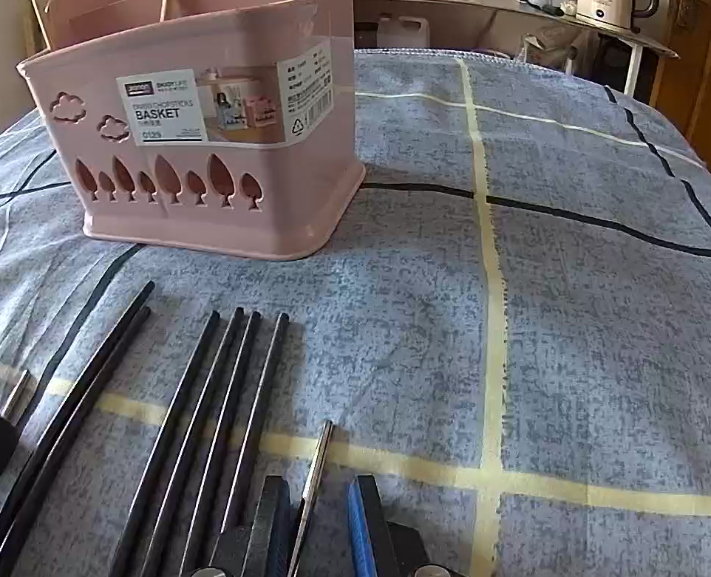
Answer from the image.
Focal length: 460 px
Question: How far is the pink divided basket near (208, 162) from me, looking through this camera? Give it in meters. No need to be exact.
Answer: 0.18 metres

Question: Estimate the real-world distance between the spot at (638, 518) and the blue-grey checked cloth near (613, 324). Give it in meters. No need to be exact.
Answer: 0.08 metres

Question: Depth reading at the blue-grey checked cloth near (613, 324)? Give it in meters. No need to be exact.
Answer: 0.16 metres

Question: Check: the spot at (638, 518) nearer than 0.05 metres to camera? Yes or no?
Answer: no

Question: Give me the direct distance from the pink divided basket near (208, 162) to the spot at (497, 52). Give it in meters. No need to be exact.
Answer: 1.45 metres

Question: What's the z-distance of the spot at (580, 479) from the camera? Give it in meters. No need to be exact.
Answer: 0.12 metres

